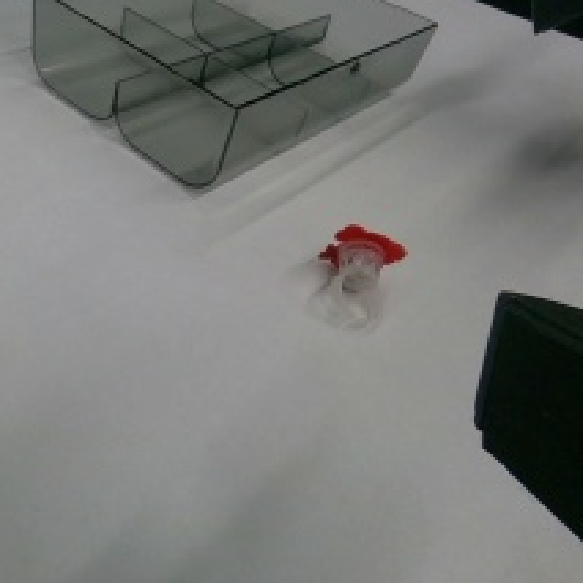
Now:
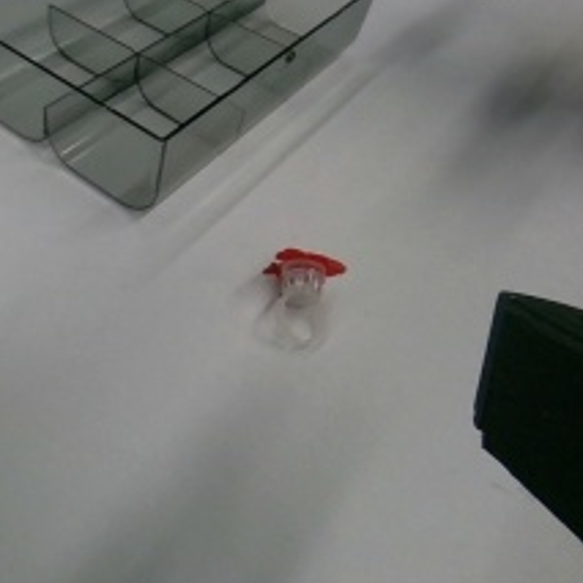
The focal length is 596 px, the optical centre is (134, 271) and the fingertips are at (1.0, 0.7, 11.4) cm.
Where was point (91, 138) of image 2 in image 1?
[157, 122]
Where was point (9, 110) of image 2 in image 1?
[79, 91]
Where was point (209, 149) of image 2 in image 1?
[268, 147]
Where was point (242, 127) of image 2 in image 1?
[300, 133]
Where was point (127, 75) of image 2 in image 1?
[193, 74]
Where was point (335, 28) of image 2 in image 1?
[395, 56]
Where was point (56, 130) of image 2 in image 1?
[124, 108]
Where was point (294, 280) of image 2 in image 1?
[353, 260]
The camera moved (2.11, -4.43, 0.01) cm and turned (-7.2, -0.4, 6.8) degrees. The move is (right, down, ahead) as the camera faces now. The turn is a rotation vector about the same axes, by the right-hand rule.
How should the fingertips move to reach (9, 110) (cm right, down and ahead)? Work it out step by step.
Same point in image 1: (79, 91)
Lens distortion: small
Corrected for the turn = (79, 91) rotated by (7.2, 0.4, -6.8) degrees = (54, 14)
Disparity in y = 14 − 110 = -96 px
Pixels from centre = 14 − 271 = -257 px
Depth = (focal length × move down − pixels from centre × move ahead) / disparity = (596 × (-4.43) − (-257) × 0.01) / (-96) = (-2640.28 − (-2.57)) / (-96) = -2637.71 / (-96) = 27.5 cm
Right of the camera = (x − centre x) × depth / focal length = (9 − 134) × 27.5 / 596 = -5.8 cm
Down from the camera = (y − centre y) × depth / focal length = (110 − 271) × 27.5 / 596 = -7.4 cm
From the fingertips = (right, down, depth) − fingertips = (-5.8, -7.4, 27.5) − (1.0, 0.7, 11.4) = (-6.8, -8.1, 16.1) cm
Between the fingers? no
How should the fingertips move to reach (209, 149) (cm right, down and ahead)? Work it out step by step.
Same point in image 1: (268, 147)
Lens distortion: small
Corrected for the turn = (268, 147) rotated by (7.2, 0.4, -6.8) degrees = (257, 50)
Disparity in y = 50 − 149 = -99 px
Pixels from centre = 50 − 271 = -221 px
Depth = (focal length × move down − pixels from centre × move ahead) / disparity = (596 × (-4.43) − (-221) × 0.01) / (-99) = (-2640.28 − (-2.21)) / (-99) = -2638.07 / (-99) = 26.6 cm
Right of the camera = (x − centre x) × depth / focal length = (209 − 134) × 26.6 / 596 = 3.3 cm
Down from the camera = (y − centre y) × depth / focal length = (149 − 271) × 26.6 / 596 = -5.4 cm
From the fingertips = (right, down, depth) − fingertips = (3.3, -5.4, 26.6) − (1.0, 0.7, 11.4) = (2.3, -6.1, 15.2) cm
Between the fingers? no
